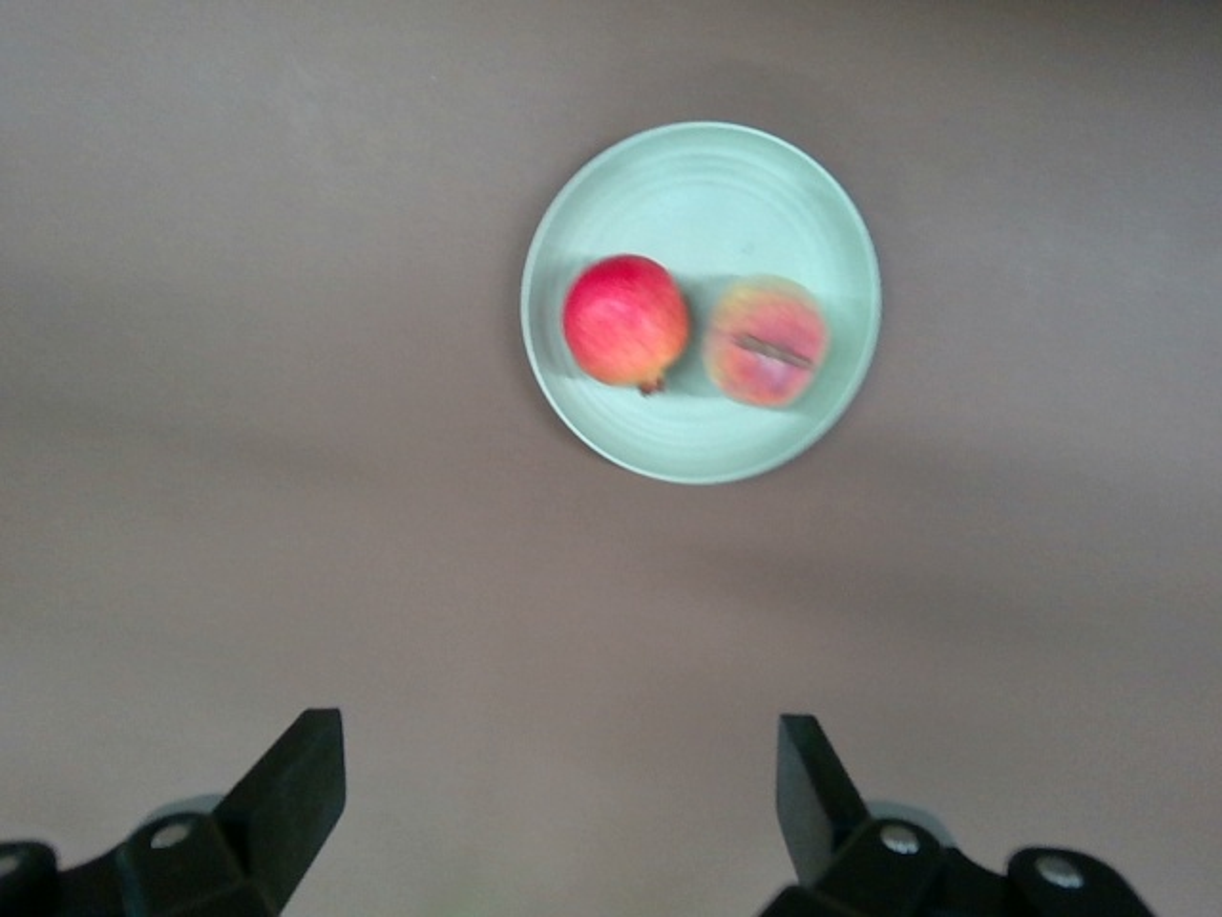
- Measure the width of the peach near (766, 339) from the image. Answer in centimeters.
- The peach near (766, 339): about 7.1 centimeters.
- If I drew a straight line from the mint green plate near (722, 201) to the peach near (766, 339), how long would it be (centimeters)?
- Best guess: 10.4 centimeters.
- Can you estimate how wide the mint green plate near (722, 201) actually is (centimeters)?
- I'd put it at 22.8 centimeters.
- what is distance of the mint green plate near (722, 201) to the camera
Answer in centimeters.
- Looks like 47.1 centimeters.
